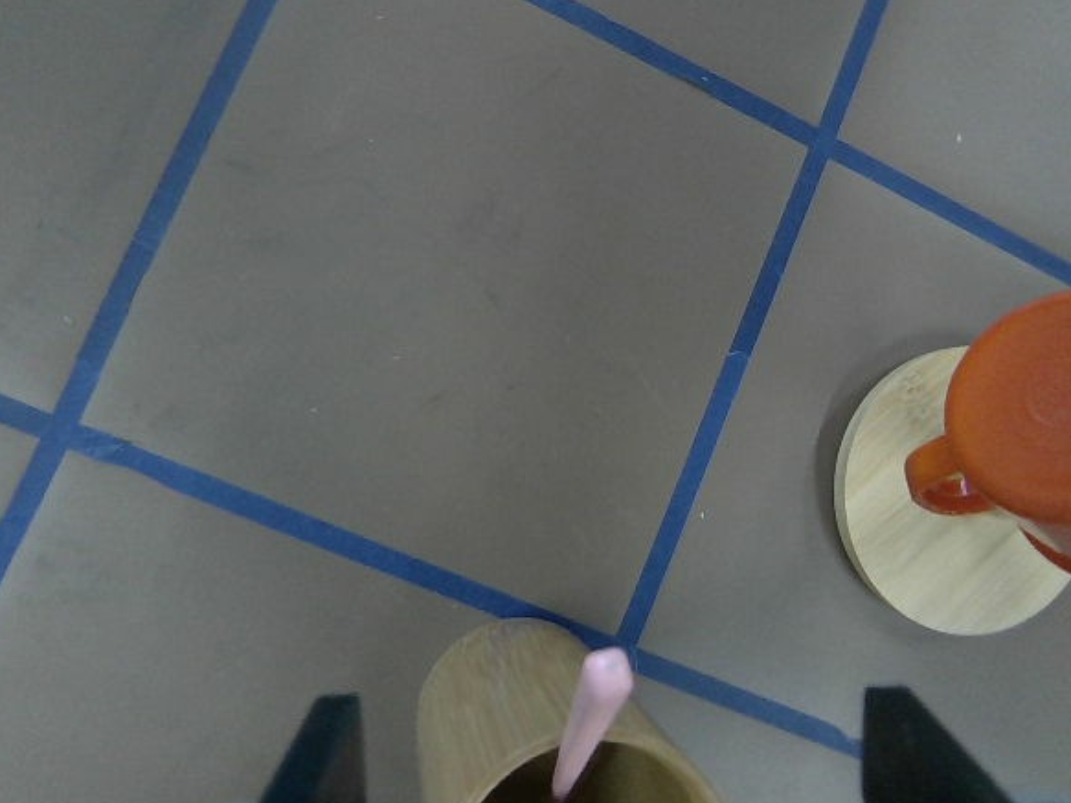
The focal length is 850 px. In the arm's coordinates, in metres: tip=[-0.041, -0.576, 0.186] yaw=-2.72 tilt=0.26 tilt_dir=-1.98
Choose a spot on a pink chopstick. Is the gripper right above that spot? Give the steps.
Pink chopstick: at (581, 723)
Going straight down, the gripper lands at: (606, 715)
Error right in the picture ≈ -0.003 m
Error up in the picture ≈ -0.003 m
Picture right, in the arm's axes = (cos(yaw), sin(yaw)) = (cos(-2.72), sin(-2.72)) = (-0.912, -0.409)
Picture up, in the arm's axes = (-sin(yaw), cos(yaw)) = (0.409, -0.912)
Move = error right × picture right + error up × picture up = -0.003 × (-0.912, -0.409) + (-0.003) × (0.409, -0.912) = (0.002, 0.004) m
Target = tip + move = (-0.041, -0.576) + (0.002, 0.004) = (-0.039, -0.572) m
Length of the move = √(0.002² + 0.004²) = 0.004 m
Lined up (within 0.02 m)? 0.004 < 0.02, so yes
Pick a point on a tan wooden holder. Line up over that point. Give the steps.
Tan wooden holder: at (476, 717)
Going straight down, the gripper lands at: (606, 715)
Error right in the picture ≈ -0.013 m
Error up in the picture ≈ -0.028 m
Picture right, in the arm's axes = (cos(yaw), sin(yaw)) = (cos(-2.72), sin(-2.72)) = (-0.912, -0.409)
Picture up, in the arm's axes = (-sin(yaw), cos(yaw)) = (0.409, -0.912)
Move = error right × picture right + error up × picture up = -0.013 × (-0.912, -0.409) + (-0.028) × (0.409, -0.912) = (0.000, 0.031) m
Target = tip + move = (-0.041, -0.576) + (0.000, 0.031) = (-0.041, -0.545) m
Length of the move = √(0.000² + 0.031²) = 0.031 m
Lined up already (within 0.02 m)? 0.031 ≥ 0.02, so no
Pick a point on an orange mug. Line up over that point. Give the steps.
Orange mug: at (1053, 405)
Going straight down, the gripper lands at: (606, 715)
Error right in the picture ≈ 0.136 m
Error up in the picture ≈ 0.062 m
Picture right, in the arm's axes = (cos(yaw), sin(yaw)) = (cos(-2.72), sin(-2.72)) = (-0.912, -0.409)
Picture up, in the arm's axes = (-sin(yaw), cos(yaw)) = (0.409, -0.912)
Move = error right × picture right + error up × picture up = 0.136 × (-0.912, -0.409) + 0.062 × (0.409, -0.912) = (-0.099, -0.112) m
Target = tip + move = (-0.041, -0.576) + (-0.099, -0.112) = (-0.140, -0.688) m
Length of the move = √((-0.099)² + (-0.112)²) = 0.149 m
Lined up already (within 0.02 m)? 0.149 ≥ 0.02, so no
